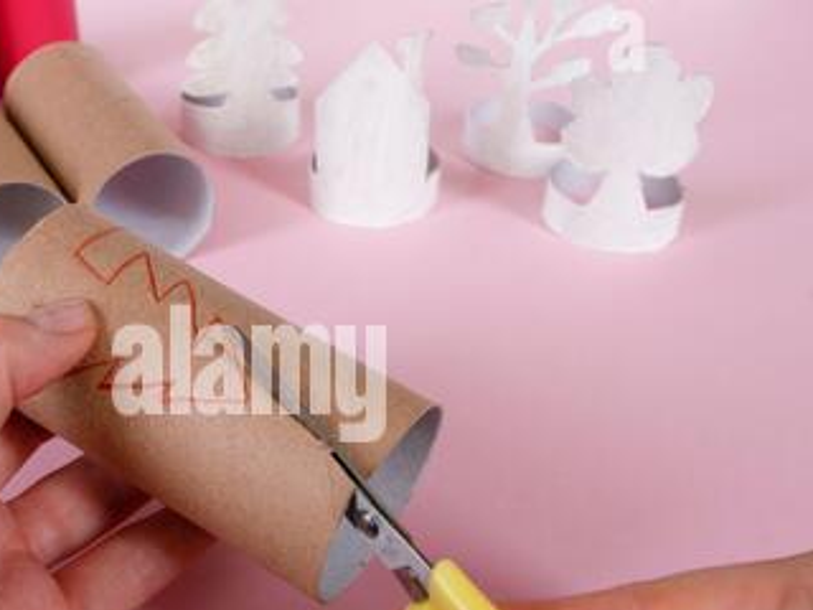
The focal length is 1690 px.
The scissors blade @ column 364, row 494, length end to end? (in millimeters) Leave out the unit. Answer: 65
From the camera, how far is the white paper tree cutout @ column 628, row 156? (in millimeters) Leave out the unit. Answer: 450
